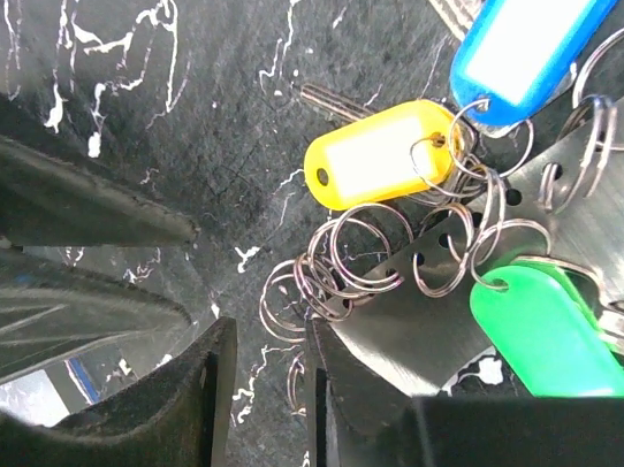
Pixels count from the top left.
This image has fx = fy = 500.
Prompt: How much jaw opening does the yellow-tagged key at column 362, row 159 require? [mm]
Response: I'd estimate 22 millimeters.

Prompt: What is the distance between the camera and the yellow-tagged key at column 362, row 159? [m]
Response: It's about 0.135 meters away.

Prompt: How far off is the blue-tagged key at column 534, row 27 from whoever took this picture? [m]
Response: Around 0.099 meters.

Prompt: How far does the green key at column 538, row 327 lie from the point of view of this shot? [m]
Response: Roughly 0.113 meters.

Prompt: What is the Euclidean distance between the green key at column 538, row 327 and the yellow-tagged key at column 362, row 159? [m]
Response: Close to 0.061 meters.

